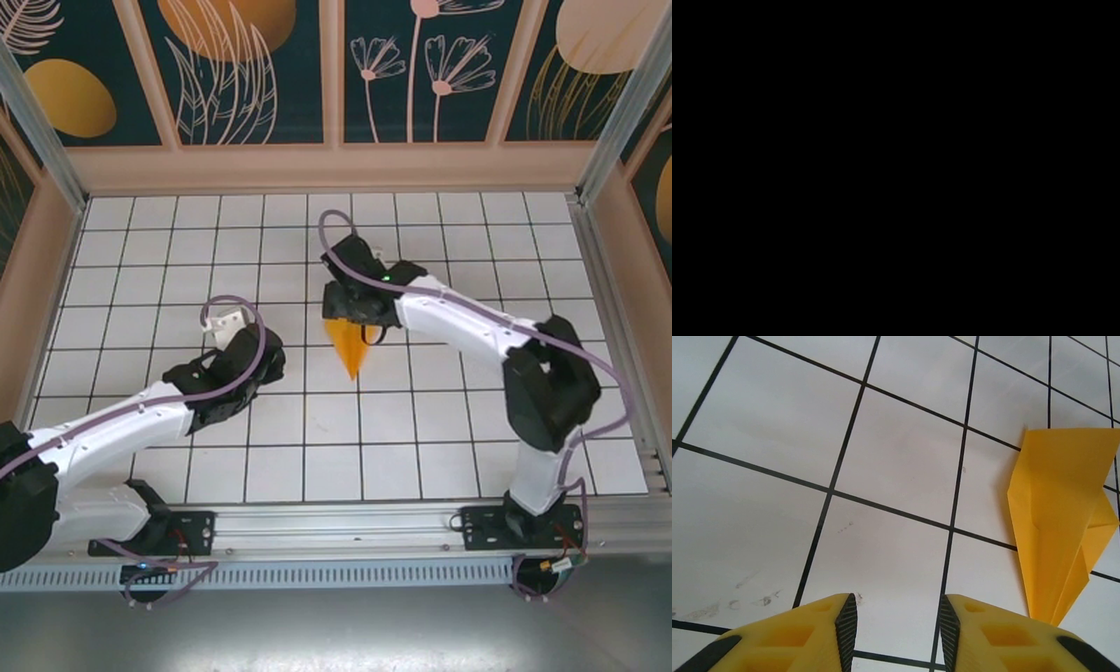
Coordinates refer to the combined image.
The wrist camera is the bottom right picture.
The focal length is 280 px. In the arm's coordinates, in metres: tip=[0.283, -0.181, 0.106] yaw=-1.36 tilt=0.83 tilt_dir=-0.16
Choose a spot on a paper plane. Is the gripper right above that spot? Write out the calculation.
Paper plane: pixel (1060, 525)
Where the gripper would land: (843, 598)
Error right in the image ≈ 0.176 m
Error up in the image ≈ 0.056 m
Image right, in the arm's axes = (cos(yaw), sin(yaw)) = (cos(-1.36), sin(-1.36)) = (0.209, -0.978)
Image up, in the arm's axes = (-sin(yaw), cos(yaw)) = (0.978, 0.209)
Move = error right * image right + error up * image up = 0.176 * (0.209, -0.978) + 0.056 * (0.978, 0.209) = (0.092, -0.160) m
Target = tip + move = (0.283, -0.181) + (0.092, -0.160) = (0.375, -0.341) m
Distance to move = sqrt(0.092^2 + (-0.160)^2) = 0.185 m
Lined up (within 0.02 m)? 0.185 >= 0.02, so no
